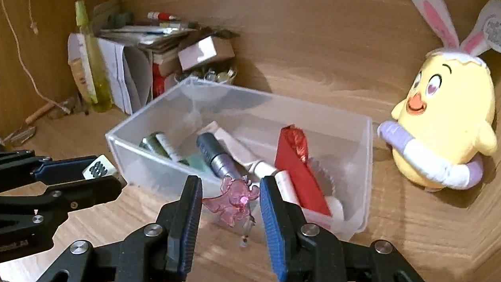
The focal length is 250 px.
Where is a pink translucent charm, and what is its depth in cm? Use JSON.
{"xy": [231, 206], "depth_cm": 12.2}
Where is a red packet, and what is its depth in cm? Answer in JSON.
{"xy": [291, 158], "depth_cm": 24.6}
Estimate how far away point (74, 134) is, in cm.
38.1
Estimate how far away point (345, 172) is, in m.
0.290
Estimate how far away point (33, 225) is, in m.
0.085
